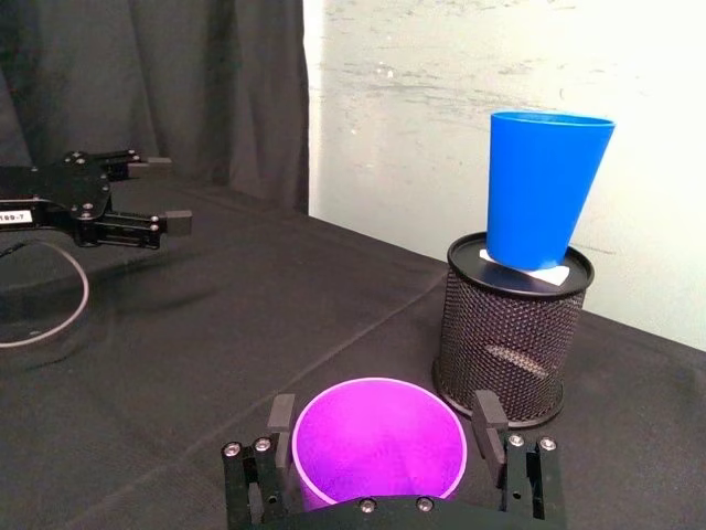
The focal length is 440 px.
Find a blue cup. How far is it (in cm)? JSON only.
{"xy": [545, 155], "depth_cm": 21.2}
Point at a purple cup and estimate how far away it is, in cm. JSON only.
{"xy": [376, 436], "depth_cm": 16.9}
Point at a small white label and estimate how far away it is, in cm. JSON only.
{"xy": [20, 215], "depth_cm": 28.5}
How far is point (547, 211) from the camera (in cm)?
22.7
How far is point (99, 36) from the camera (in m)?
0.658
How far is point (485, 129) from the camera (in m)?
0.712
